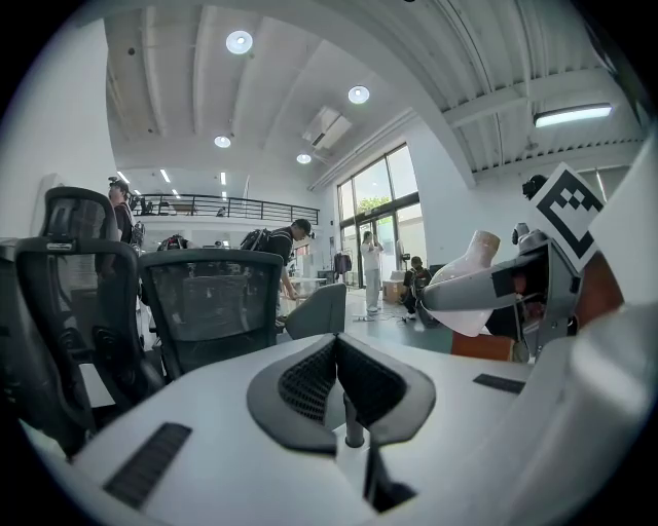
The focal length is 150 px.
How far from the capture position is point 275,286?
0.579 m

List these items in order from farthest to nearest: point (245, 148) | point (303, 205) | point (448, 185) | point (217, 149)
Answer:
point (303, 205)
point (245, 148)
point (217, 149)
point (448, 185)

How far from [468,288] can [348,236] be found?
5.811 m

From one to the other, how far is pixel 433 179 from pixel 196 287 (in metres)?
4.294

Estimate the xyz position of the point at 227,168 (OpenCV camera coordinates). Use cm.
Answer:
(-333.4, -296.8, 407.3)

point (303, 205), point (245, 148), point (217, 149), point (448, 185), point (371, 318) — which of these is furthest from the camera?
point (303, 205)

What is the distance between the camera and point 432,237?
3.172 m

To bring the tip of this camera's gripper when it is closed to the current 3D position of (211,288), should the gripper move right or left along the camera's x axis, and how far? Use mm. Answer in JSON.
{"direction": "left", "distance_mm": 389}

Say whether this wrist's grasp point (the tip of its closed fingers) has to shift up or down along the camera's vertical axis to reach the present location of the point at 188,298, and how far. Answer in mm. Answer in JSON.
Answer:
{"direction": "down", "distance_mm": 70}

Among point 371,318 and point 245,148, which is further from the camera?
point 245,148

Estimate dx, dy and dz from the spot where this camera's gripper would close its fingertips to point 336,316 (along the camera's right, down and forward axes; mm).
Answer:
(31, 288, 781)

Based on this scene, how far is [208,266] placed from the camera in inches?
15.54

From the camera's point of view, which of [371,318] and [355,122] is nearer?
[371,318]

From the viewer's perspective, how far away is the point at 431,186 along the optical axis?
3.047 meters

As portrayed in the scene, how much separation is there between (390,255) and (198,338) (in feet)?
15.521

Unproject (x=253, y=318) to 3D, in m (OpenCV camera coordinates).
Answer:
(-0.307, 0.237, 0.560)

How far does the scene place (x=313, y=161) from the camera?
5.695 metres

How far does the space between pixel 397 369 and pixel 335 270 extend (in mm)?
5424

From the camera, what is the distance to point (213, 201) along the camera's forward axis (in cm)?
411.3

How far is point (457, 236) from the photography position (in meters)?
2.738

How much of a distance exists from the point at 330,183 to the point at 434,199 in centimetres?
411.4

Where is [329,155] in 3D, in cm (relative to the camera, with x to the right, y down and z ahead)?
(-2.7, -379.5, 500.2)

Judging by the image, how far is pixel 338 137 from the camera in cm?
412.4

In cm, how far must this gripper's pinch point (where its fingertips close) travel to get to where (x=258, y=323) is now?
59.9

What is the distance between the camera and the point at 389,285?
356.9cm

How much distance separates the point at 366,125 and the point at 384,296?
4.958 m
